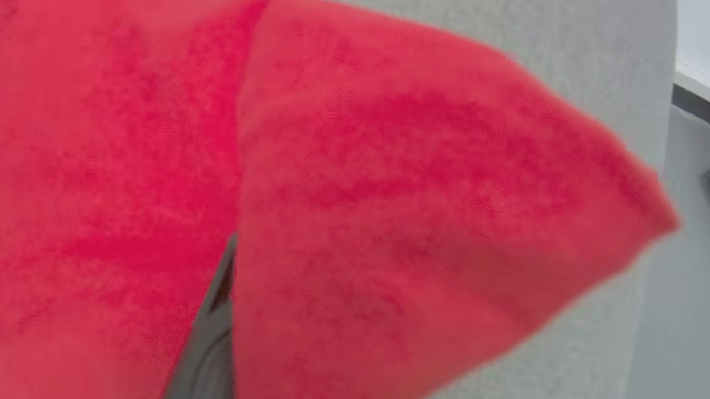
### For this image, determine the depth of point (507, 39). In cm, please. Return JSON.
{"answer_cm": 26.4}

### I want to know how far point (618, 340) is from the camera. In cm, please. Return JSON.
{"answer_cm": 27.3}

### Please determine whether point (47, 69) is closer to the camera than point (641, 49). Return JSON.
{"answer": true}

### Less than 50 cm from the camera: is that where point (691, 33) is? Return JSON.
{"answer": false}

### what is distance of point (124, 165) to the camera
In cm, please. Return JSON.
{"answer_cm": 15.4}

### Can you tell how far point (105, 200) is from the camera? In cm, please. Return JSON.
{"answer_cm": 15.0}

